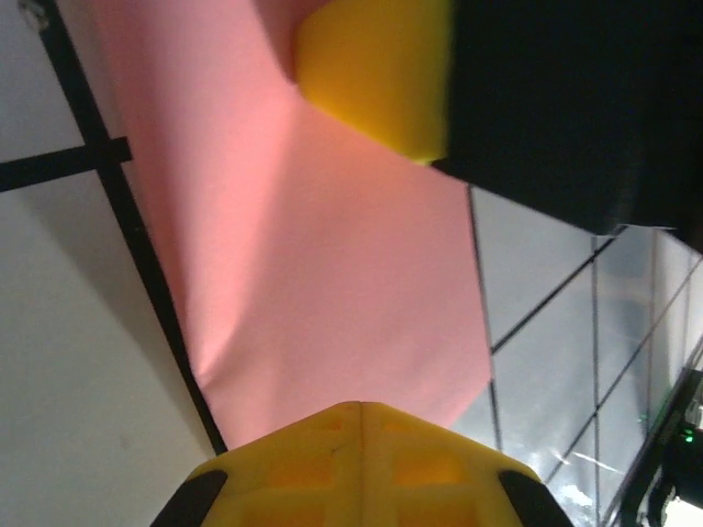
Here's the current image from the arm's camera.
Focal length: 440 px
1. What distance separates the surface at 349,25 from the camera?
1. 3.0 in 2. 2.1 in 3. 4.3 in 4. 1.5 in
1
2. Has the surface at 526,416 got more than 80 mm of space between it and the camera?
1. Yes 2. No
1
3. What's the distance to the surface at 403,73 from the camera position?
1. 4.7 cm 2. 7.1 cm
2
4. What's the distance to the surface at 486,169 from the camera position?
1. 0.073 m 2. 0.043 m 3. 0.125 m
1
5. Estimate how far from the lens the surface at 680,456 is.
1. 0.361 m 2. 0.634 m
1
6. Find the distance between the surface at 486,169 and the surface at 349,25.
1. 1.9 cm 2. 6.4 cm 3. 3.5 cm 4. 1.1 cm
3
